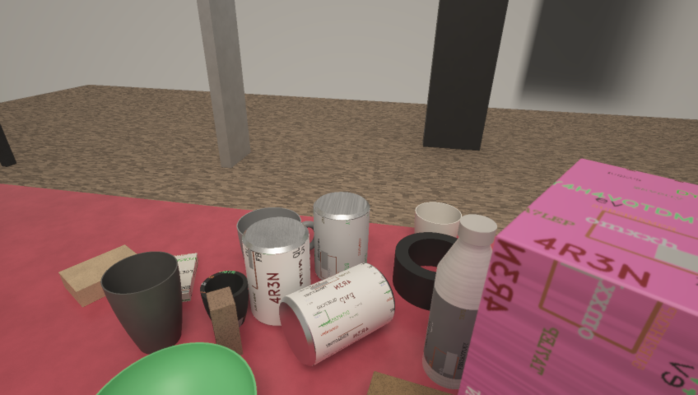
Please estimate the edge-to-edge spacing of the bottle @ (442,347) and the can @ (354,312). 1.6 in
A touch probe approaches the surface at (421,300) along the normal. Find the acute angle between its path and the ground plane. 0 degrees
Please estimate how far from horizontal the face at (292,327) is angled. 90 degrees
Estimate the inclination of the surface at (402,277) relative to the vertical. 0 degrees
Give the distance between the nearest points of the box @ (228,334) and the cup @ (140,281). 1.2 in
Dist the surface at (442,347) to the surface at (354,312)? 3.6 in
